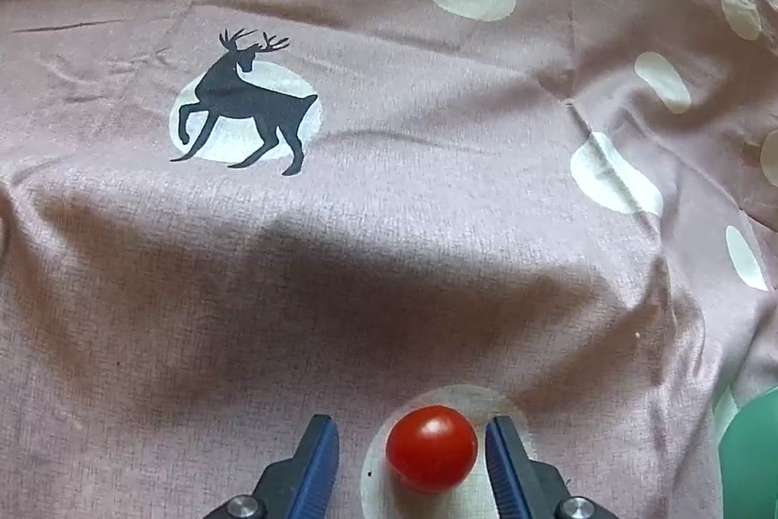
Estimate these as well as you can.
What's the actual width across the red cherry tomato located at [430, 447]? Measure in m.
about 0.027 m
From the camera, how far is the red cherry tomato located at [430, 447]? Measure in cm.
about 11.9 cm
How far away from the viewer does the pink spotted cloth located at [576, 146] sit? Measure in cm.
about 22.5 cm
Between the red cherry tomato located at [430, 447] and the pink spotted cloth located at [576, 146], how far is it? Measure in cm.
about 19.8 cm
